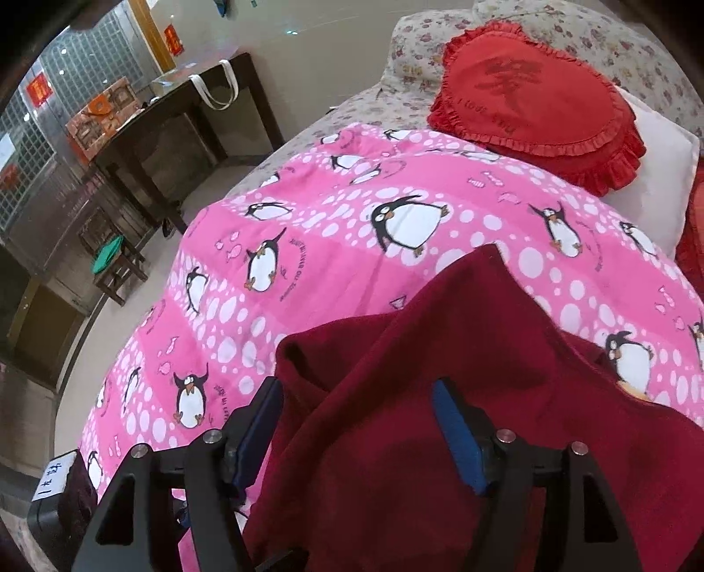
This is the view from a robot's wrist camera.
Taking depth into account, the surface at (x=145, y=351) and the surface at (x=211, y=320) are 0.124 meters apart.
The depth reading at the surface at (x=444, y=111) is 0.404 meters.
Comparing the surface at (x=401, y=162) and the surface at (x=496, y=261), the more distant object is the surface at (x=401, y=162).
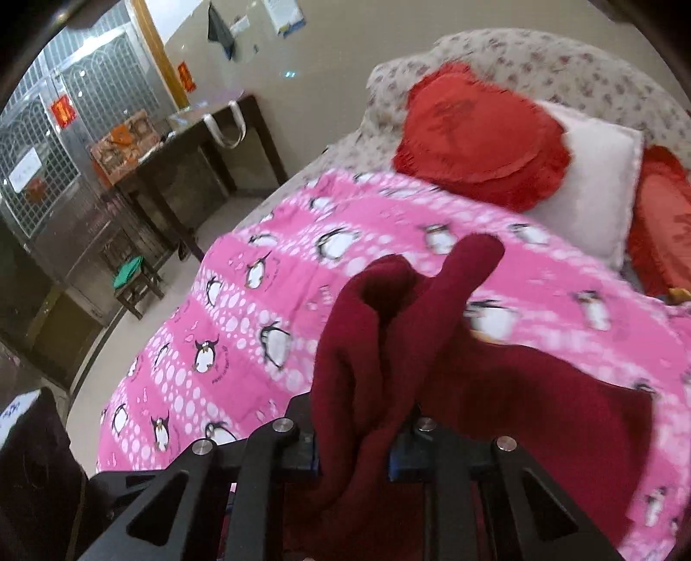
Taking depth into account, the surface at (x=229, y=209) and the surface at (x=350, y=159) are 1.647 meters apart.
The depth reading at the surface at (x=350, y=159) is 0.655 meters.
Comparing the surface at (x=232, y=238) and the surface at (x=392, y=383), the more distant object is the surface at (x=232, y=238).
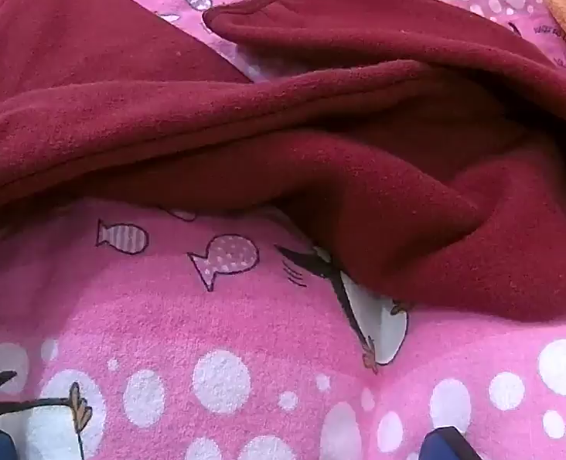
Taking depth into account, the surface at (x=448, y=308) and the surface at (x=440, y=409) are 0.030 meters apart.
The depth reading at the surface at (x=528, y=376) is 0.102 meters.
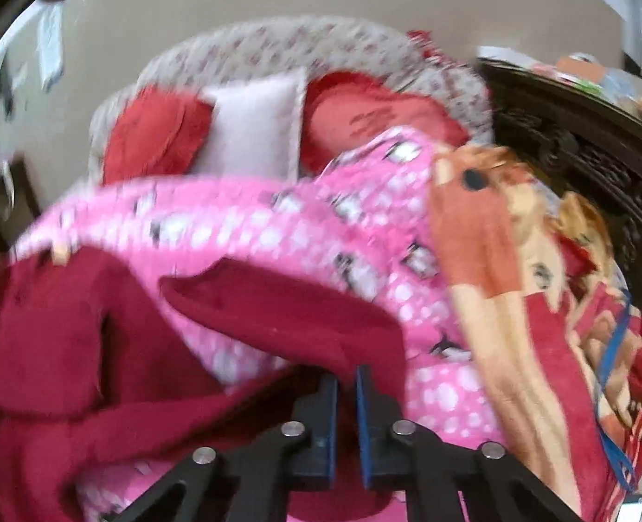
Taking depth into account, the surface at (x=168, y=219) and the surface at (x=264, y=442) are 0.251 meters apart.
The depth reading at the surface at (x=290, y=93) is 0.629 meters.
